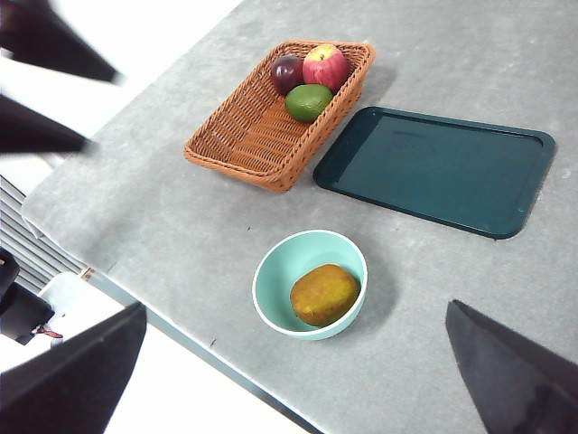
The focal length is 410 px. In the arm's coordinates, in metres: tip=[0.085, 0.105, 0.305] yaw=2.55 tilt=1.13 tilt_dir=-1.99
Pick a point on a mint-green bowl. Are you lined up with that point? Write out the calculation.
Mint-green bowl: pixel (268, 287)
Going straight down, the gripper lands: below the picture
Gap right in the picture ≈ -0.118 m
Gap up in the picture ≈ 0.175 m
Picture right, in the arm's axes = (cos(yaw), sin(yaw)) = (cos(2.55), sin(2.55)) = (-0.830, 0.558)
Picture up, in the arm's axes = (-sin(yaw), cos(yaw)) = (-0.558, -0.830)
Move = gap right × picture right + gap up × picture up = -0.118 × (-0.830, 0.558) + 0.175 × (-0.558, -0.830) = (0.000, -0.211) m
New position = tip + move = (0.085, 0.105) + (0.000, -0.211) = (0.085, -0.106) m
Length of the move = √(0.000² + (-0.211)²) = 0.211 m
Lined up (within 0.02 m)? 0.211 ≥ 0.02, so no
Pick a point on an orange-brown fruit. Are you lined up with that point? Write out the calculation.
Orange-brown fruit: pixel (324, 295)
Going straight down, the gripper lands: below the picture
Gap right in the picture ≈ -0.054 m
Gap up in the picture ≈ 0.153 m
Picture right, in the arm's axes = (cos(yaw), sin(yaw)) = (cos(2.55), sin(2.55)) = (-0.830, 0.558)
Picture up, in the arm's axes = (-sin(yaw), cos(yaw)) = (-0.558, -0.830)
Move = gap right × picture right + gap up × picture up = -0.054 × (-0.830, 0.558) + 0.153 × (-0.558, -0.830) = (-0.041, -0.157) m
New position = tip + move = (0.085, 0.105) + (-0.041, -0.157) = (0.044, -0.052) m
Length of the move = √((-0.041)² + (-0.157)²) = 0.162 m
Lined up (within 0.02 m)? 0.162 ≥ 0.02, so no
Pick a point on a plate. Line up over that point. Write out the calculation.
Plate: pixel (433, 166)
Going straight down, the gripper lands: below the picture
Gap right in the picture ≈ 0.086 m
Gap up in the picture ≈ 0.331 m
Picture right, in the arm's axes = (cos(yaw), sin(yaw)) = (cos(2.55), sin(2.55)) = (-0.830, 0.558)
Picture up, in the arm's axes = (-sin(yaw), cos(yaw)) = (-0.558, -0.830)
Move = gap right × picture right + gap up × picture up = 0.086 × (-0.830, 0.558) + 0.331 × (-0.558, -0.830) = (-0.256, -0.227) m
New position = tip + move = (0.085, 0.105) + (-0.256, -0.227) = (-0.171, -0.122) m
Length of the move = √((-0.256)² + (-0.227)²) = 0.342 m
Lined up already (within 0.02 m)? 0.342 ≥ 0.02, so no
